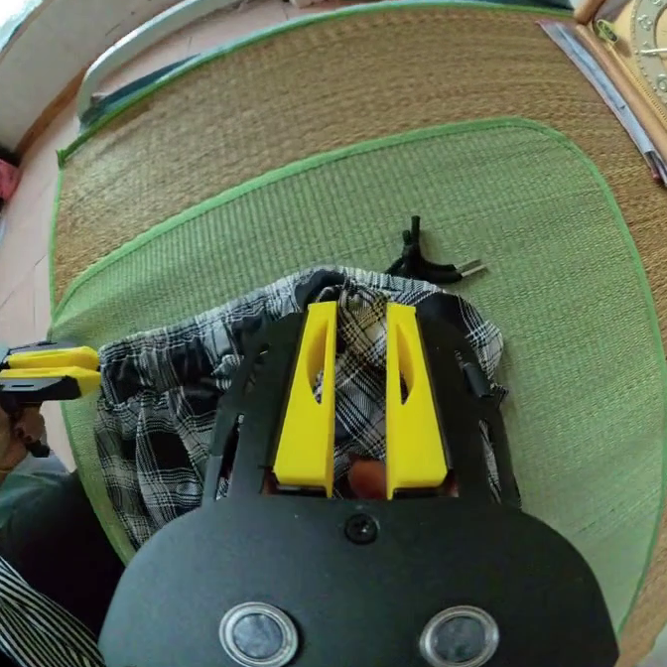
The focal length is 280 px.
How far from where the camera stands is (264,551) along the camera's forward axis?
0.044 metres

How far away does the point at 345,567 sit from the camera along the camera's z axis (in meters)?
0.041

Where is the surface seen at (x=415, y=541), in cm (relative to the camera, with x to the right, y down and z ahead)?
(1.5, 4.0, 4.4)

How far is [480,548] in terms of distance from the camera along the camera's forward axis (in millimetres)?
40

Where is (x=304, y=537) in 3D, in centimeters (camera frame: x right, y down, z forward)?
(-0.7, 3.9, 4.6)

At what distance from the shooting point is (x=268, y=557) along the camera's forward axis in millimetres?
43

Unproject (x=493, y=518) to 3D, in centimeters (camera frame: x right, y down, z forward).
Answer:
(3.2, 3.9, 4.5)

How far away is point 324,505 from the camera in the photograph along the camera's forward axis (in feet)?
0.168

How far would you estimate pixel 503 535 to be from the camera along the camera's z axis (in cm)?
4.1

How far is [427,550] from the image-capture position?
42 millimetres

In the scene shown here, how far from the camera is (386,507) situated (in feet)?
0.163

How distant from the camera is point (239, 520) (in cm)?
4.9
